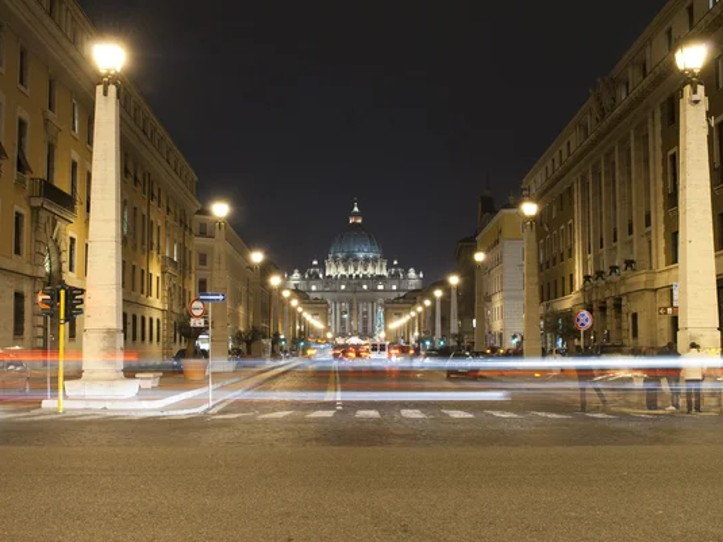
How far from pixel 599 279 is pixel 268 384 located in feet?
84.1

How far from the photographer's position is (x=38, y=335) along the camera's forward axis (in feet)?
130

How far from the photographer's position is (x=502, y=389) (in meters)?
34.3

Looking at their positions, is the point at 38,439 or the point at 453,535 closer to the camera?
the point at 453,535

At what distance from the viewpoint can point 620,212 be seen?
54.5 metres

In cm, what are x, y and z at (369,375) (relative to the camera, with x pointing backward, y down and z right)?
(-5244, 573, 45)

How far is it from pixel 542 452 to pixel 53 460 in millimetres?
6490

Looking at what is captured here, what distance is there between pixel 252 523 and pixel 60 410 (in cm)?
1448

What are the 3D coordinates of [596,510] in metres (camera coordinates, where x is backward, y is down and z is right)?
(-8.56, 2.15, 2.11)

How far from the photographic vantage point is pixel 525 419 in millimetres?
19611

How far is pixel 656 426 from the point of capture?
678 inches

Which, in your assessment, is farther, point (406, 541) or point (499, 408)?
point (499, 408)

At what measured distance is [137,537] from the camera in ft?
24.4

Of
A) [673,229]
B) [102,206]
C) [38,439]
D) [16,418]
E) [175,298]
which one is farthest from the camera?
[175,298]

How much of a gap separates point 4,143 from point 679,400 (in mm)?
26698

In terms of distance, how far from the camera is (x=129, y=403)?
2202 cm

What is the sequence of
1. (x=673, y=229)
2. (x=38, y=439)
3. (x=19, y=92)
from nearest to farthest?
(x=38, y=439)
(x=19, y=92)
(x=673, y=229)

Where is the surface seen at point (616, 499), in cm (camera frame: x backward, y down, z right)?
(-911, 218, 244)

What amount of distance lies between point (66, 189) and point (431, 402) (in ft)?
83.1

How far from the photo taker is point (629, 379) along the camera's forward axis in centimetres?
2909

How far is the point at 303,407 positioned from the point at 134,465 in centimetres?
1246

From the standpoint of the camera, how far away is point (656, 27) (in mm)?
47261

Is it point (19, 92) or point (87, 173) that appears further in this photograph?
point (87, 173)
